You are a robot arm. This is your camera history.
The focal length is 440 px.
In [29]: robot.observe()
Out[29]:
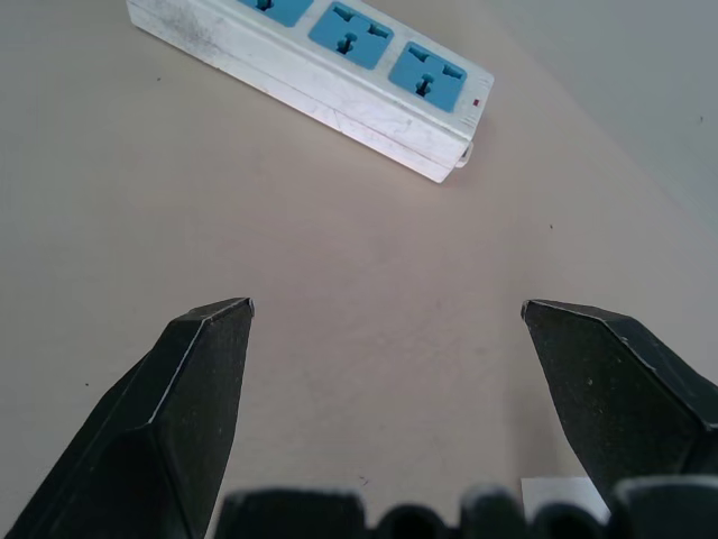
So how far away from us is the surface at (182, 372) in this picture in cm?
about 6.6 centimetres
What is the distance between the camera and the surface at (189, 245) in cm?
about 18.9 centimetres
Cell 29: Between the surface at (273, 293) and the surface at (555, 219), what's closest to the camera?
the surface at (273, 293)
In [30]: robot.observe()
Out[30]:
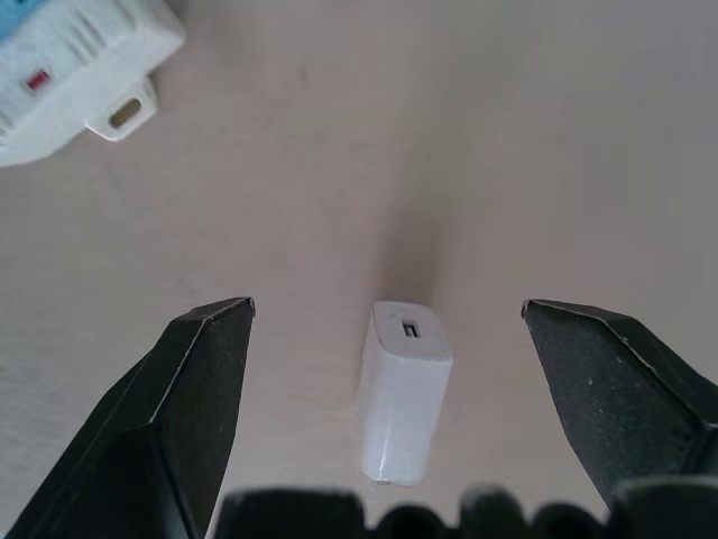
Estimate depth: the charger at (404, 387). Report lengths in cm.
about 13.3 centimetres
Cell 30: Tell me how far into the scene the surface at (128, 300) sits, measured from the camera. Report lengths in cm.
about 15.5 centimetres
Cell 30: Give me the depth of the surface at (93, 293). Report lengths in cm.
about 15.3 centimetres
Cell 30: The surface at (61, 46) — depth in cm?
about 10.5 centimetres
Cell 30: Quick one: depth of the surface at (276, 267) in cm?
about 15.7 centimetres
